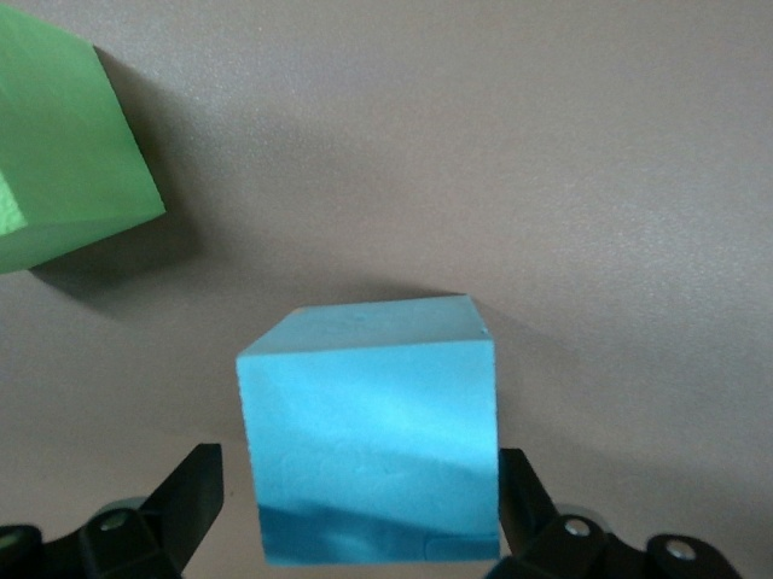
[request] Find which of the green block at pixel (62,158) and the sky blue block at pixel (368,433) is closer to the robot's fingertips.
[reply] The sky blue block.
